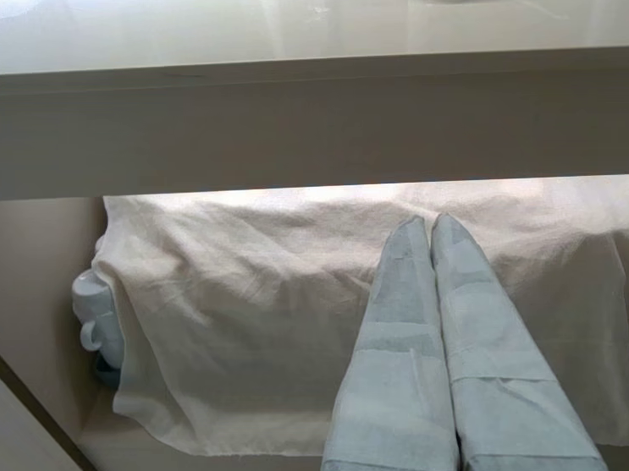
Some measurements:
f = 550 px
### distance from camera to the cloth at (x=262, y=309)?
70.3 centimetres

### camera to the spot at (x=451, y=30) distance pls
38.6 centimetres

### The spot at (x=380, y=205) is how far from the cloth at (x=262, y=309)?
19.8 centimetres

### Is the camera closer to the spot at (x=380, y=205) than to the spot at (x=138, y=35)? Return a boolean.
false

### nearer the camera? the spot at (x=214, y=323) or the spot at (x=142, y=62)
the spot at (x=142, y=62)

### How far back from the lens is the spot at (x=347, y=161)?
42.1 centimetres

### How far from the camera would you say the spot at (x=75, y=57) is?
41.2 centimetres

### Give an estimate of the distance between the spot at (x=214, y=323) and the spot at (x=142, y=62).
39.5 centimetres

